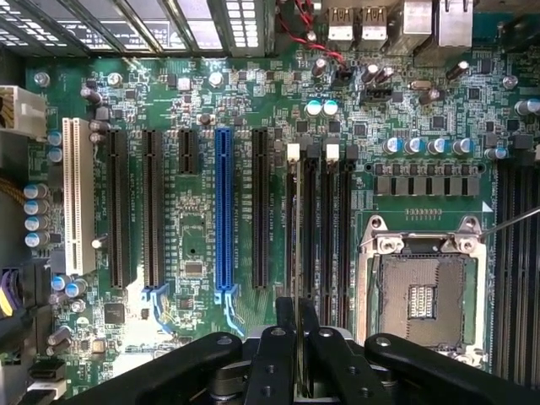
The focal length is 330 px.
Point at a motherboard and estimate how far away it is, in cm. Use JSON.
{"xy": [202, 245], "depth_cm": 19.6}
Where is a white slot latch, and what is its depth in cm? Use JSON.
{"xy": [292, 152], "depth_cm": 17.6}
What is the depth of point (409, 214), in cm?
19.4
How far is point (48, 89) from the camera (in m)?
0.19
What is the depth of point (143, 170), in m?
0.18
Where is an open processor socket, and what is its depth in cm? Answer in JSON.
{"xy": [423, 296], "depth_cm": 19.6}
